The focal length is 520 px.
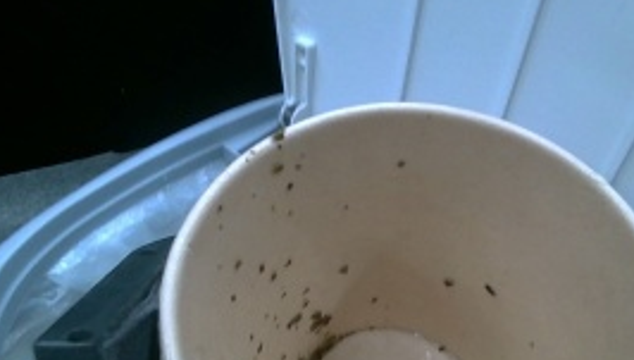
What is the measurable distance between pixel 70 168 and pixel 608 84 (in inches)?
55.33

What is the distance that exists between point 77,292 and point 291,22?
0.110m

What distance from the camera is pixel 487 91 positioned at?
0.462 feet

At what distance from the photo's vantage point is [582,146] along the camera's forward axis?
0.419ft

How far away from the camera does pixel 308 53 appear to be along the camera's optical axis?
0.590ft

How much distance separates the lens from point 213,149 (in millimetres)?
186

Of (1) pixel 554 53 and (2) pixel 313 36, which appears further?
(2) pixel 313 36

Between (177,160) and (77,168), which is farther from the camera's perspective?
(77,168)

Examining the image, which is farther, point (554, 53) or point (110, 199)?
point (110, 199)

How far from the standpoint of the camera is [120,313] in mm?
68

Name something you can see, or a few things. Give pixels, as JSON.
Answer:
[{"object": "cup", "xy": [420, 268]}]

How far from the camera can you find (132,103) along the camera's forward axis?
1260 millimetres

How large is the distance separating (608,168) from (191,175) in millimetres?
129

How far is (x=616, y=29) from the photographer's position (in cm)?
11.2

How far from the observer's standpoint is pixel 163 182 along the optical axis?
0.176 meters

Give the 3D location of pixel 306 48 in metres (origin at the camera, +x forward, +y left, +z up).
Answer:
(0.179, 0.003, 0.044)

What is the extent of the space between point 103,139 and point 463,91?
127.0cm

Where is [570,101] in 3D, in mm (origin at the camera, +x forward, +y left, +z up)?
(125, -63, 19)
